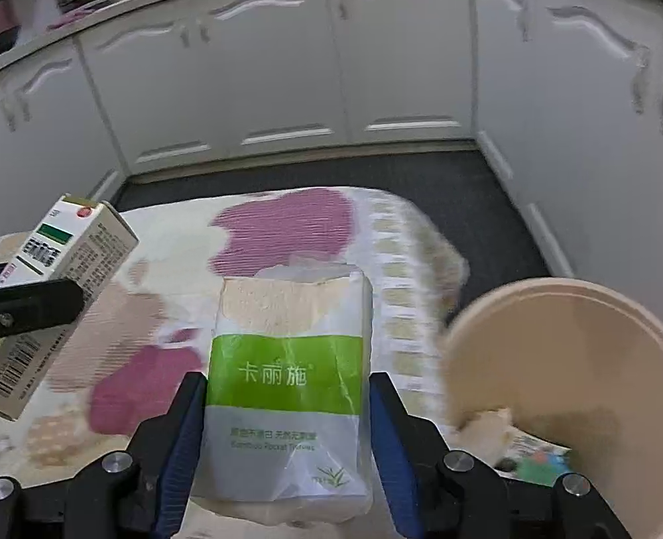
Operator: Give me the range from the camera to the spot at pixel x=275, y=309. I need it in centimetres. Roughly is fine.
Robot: about 12 cm
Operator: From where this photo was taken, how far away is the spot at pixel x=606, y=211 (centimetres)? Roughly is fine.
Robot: about 62 cm
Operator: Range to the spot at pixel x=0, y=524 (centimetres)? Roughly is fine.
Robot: about 4 cm
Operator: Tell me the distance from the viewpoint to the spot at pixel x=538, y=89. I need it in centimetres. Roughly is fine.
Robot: about 81 cm
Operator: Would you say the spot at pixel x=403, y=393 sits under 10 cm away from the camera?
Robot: no
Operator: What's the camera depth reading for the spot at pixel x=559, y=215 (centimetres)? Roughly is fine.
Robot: about 82 cm
